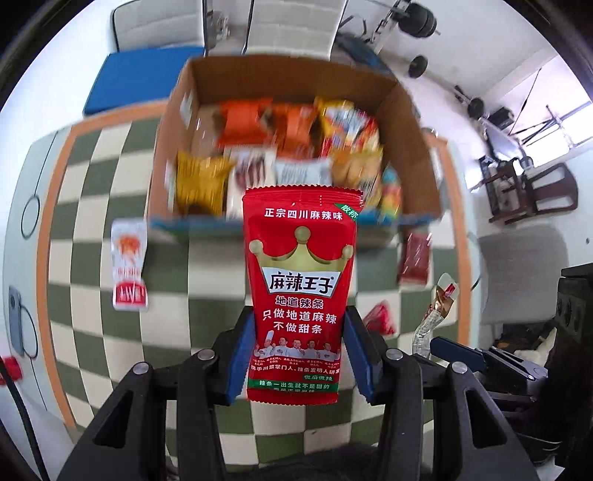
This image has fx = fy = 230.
how about the spot at pixel x=365, y=353, is it farther than 200mm from the camera
Answer in JSON.

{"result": false}

Are the camera and the spot at pixel x=243, y=254 separated by more than 600mm? Answer in JSON.

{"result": false}

Give the depth of the spot at pixel x=323, y=364 relative to the camera. Report lengths in millimetres. Answer in JSON.

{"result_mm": 100}

